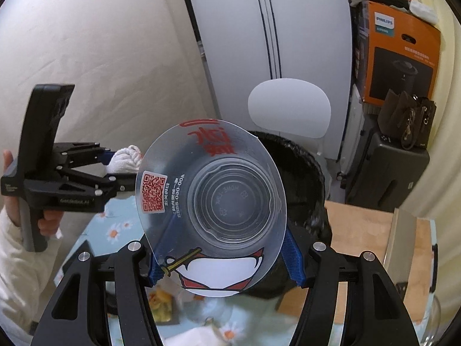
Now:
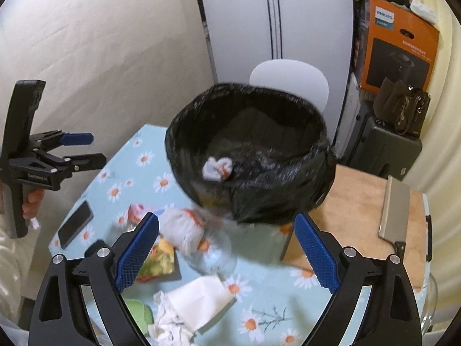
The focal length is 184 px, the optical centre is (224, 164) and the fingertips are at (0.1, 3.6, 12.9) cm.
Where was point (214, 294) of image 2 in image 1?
[209, 342]
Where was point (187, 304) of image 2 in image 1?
out of view
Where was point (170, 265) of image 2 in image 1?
[168, 314]
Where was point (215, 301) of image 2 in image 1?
out of view
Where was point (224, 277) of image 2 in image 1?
[220, 325]
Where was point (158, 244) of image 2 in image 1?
[156, 293]
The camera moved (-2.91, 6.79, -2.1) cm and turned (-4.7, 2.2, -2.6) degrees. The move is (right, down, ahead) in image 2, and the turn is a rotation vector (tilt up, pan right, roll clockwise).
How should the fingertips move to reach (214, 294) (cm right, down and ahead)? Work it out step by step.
Same point in image 1: (209, 342)
Lens distortion: too large to triangulate
Depth ~ 22.3 cm
Right of the camera ~ -1.5 cm
Down from the camera ~ 19.2 cm
From the fingertips = (right, down, depth) - fingertips = (-1.5, 19.2, 22.3) - (0.1, 3.6, 12.9) = (-1.6, 15.6, 9.4) cm
Between the fingers? no
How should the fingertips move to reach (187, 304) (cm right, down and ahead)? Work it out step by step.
Same point in image 1: out of view, so can't triangulate
Depth ~ 21.0 cm
Right of the camera ~ -5.5 cm
Down from the camera ~ 20.7 cm
From the fingertips = (right, down, depth) - fingertips = (-5.5, 20.7, 21.0) - (0.1, 3.6, 12.9) = (-5.6, 17.1, 8.1) cm
Between the fingers? no
